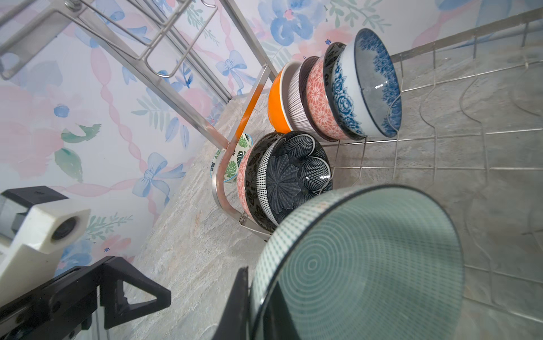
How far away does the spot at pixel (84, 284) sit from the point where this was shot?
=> 0.185 meters
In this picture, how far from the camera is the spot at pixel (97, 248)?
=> 0.566 meters
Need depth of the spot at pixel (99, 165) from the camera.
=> 0.540 meters
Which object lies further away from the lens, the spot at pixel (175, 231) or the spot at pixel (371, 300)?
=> The spot at pixel (175, 231)
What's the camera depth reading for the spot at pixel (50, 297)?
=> 0.155 meters
